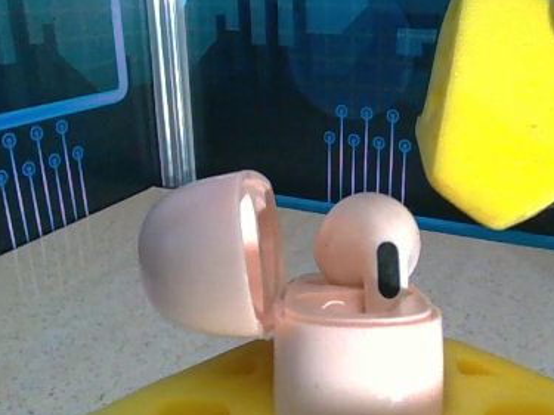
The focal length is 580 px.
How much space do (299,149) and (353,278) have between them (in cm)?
75.7

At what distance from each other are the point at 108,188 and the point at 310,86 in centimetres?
31.4

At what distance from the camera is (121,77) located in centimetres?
81.9

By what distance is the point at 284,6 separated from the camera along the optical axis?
767 mm

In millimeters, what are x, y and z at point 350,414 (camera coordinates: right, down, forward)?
(9, 24, 67)

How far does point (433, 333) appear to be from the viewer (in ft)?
0.232

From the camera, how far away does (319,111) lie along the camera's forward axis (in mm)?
793

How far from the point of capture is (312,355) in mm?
69

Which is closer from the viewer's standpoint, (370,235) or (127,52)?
(370,235)

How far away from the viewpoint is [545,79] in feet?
0.338

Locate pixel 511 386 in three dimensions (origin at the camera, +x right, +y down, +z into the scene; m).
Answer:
(0.032, 0.024, 0.077)

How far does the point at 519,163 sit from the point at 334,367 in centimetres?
5.2

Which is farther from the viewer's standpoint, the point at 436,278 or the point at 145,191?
the point at 145,191

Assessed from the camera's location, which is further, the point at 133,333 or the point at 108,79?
the point at 108,79

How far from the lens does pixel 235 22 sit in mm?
812

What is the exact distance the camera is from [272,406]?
77 millimetres

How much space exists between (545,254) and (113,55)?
24.12 inches

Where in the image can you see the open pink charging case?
[356,378]
